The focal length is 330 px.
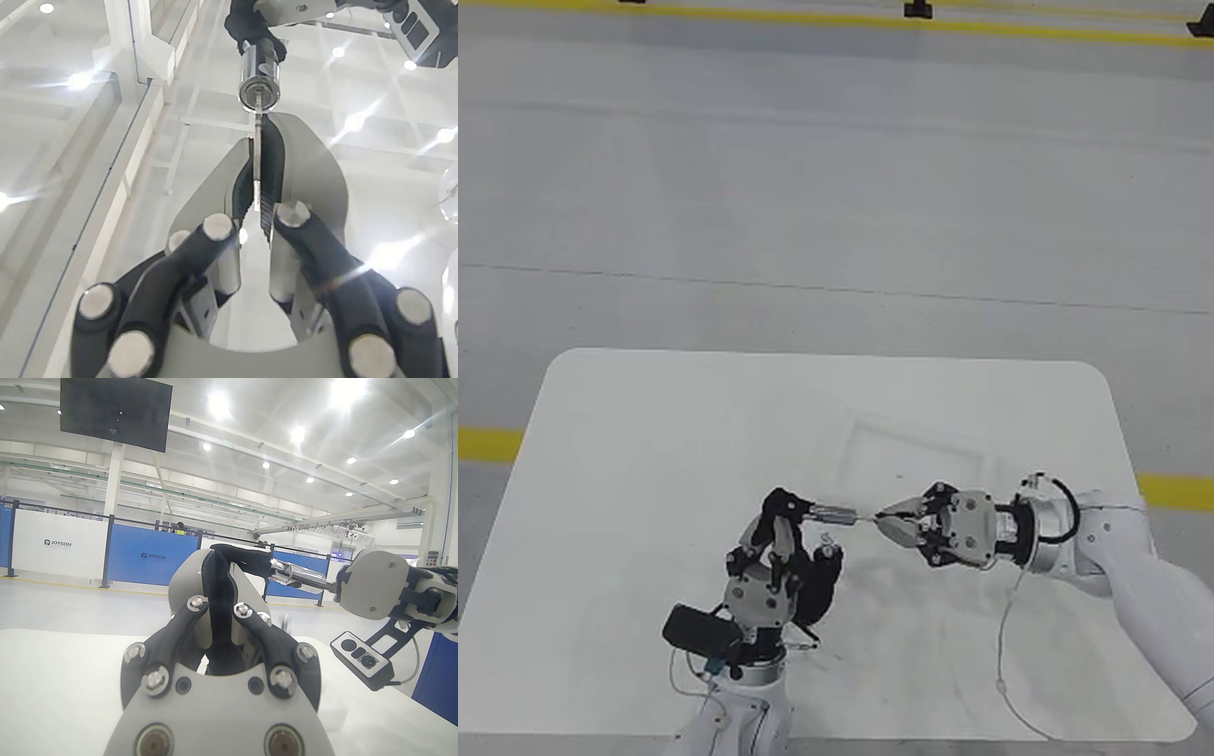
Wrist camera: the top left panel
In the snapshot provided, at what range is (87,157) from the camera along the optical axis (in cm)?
382.0

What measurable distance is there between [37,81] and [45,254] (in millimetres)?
2152

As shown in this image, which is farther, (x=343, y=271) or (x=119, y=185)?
(x=119, y=185)

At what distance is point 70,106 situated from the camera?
390.6cm

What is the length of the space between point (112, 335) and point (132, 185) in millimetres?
4023

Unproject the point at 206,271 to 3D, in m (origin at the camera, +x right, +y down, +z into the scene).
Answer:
(-0.005, 0.020, 0.085)

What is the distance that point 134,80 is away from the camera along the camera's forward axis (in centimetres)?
441.4

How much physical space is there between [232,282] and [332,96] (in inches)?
184.77

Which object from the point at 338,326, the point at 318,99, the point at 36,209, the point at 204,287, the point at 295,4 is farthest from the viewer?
the point at 318,99

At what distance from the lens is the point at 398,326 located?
70 millimetres

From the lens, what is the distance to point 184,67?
464.6 centimetres

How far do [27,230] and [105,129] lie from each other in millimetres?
1455

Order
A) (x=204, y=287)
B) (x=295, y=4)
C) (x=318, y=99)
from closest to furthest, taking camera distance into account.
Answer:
1. (x=204, y=287)
2. (x=295, y=4)
3. (x=318, y=99)

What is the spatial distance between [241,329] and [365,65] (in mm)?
3875

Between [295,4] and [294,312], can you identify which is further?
[295,4]

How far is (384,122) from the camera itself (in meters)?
4.167

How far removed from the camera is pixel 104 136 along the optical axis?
3.979m

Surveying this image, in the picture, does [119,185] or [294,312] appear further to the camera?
[119,185]

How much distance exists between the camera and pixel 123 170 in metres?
3.625

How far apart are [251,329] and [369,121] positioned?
2898mm

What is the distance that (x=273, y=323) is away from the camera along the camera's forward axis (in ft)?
9.962

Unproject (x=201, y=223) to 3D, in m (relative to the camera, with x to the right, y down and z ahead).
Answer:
(-0.007, 0.009, 0.093)

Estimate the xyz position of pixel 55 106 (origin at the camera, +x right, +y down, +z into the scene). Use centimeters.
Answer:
(-207.2, -98.0, 387.6)
